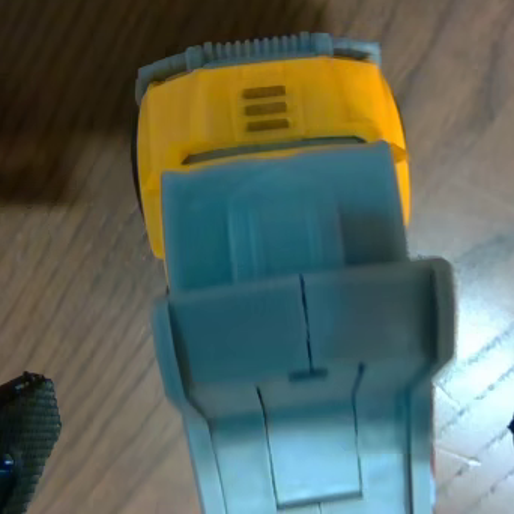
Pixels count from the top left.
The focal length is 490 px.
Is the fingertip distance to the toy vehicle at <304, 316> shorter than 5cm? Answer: Yep
